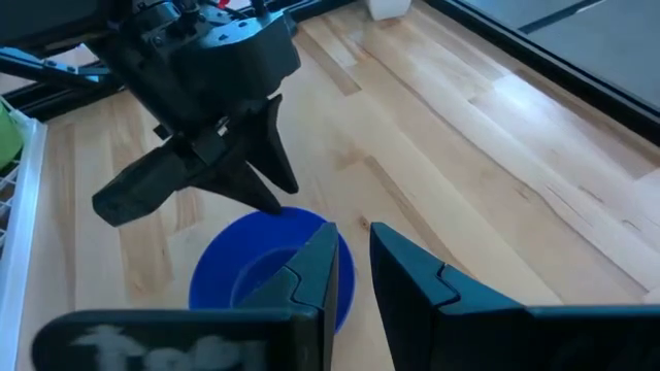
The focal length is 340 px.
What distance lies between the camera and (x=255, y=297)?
0.204 feet

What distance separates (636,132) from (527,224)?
0.158 m

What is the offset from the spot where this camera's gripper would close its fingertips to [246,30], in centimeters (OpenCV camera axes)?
(-5.3, -9.9, 6.5)

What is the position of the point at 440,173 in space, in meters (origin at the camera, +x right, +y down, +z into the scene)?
(0.108, -0.010, 0.323)

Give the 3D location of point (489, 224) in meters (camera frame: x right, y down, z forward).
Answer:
(0.138, 0.034, 0.286)

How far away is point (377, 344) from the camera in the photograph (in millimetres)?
242

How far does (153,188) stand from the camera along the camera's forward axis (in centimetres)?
17.0

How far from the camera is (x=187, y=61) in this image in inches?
7.33

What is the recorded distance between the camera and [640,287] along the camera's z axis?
24.1 centimetres

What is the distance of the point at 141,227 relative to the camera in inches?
13.09

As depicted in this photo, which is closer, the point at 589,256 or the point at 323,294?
the point at 323,294

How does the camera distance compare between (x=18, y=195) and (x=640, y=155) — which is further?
(x=18, y=195)

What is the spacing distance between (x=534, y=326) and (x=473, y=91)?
397 mm

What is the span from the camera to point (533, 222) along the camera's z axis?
0.923 ft

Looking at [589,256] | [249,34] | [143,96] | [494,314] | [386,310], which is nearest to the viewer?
[494,314]

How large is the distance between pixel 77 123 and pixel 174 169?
1.248ft

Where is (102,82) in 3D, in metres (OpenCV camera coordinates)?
(-0.316, -0.141, 0.465)

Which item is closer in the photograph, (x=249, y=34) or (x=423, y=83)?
(x=249, y=34)

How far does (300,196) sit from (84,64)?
44.3cm

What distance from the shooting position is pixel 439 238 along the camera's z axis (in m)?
0.284

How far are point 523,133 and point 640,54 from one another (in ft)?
6.112

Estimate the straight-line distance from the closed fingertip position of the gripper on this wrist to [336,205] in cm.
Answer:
20.9

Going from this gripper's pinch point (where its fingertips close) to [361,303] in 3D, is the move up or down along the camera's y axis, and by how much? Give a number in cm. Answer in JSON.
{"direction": "down", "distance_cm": 7.4}

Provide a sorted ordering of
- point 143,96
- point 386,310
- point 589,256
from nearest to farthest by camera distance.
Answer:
1. point 386,310
2. point 143,96
3. point 589,256

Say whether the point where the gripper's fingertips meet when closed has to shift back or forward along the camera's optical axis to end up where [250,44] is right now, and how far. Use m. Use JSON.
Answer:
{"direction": "forward", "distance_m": 0.058}

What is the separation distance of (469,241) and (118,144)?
413 mm

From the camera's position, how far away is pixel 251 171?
0.781 feet
